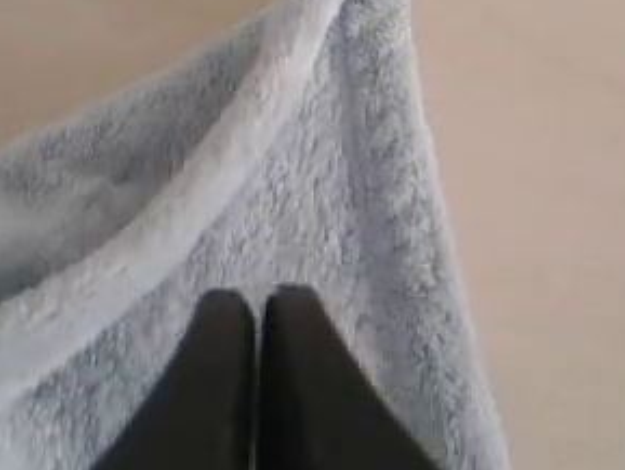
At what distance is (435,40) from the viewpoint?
0.285 m

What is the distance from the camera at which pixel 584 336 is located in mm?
270

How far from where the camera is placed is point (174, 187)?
22.3 cm

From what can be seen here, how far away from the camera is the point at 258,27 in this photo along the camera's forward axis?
0.881 feet

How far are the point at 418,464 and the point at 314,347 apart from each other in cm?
2.1

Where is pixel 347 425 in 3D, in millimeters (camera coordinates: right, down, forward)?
(3, 15, 90)

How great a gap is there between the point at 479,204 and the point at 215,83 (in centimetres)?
7.4

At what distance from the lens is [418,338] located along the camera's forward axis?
259 millimetres

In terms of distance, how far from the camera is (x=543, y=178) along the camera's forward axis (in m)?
0.279

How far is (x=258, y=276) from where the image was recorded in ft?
0.845

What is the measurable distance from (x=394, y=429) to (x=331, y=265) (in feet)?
0.564

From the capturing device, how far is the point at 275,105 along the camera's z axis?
23.5 cm

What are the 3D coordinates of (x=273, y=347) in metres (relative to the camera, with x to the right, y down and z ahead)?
(-0.004, 0.011, 0.104)

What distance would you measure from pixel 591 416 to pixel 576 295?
0.094ft

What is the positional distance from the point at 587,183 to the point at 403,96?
0.053 meters

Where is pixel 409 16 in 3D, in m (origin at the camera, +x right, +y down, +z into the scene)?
(0.027, -0.059, 0.285)

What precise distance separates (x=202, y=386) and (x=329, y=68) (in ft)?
0.632

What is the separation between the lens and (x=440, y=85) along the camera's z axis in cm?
28.2
